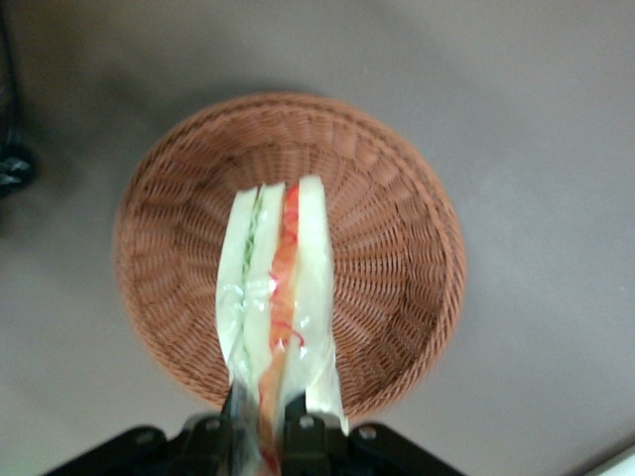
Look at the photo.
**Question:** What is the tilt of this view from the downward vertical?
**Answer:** 16 deg.

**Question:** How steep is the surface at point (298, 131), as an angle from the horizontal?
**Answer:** 57 deg.

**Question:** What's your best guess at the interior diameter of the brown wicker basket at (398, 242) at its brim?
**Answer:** 26 centimetres.

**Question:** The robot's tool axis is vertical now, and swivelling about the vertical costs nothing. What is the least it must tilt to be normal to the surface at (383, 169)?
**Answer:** 58 deg.

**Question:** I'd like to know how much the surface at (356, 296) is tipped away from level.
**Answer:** 5 deg.

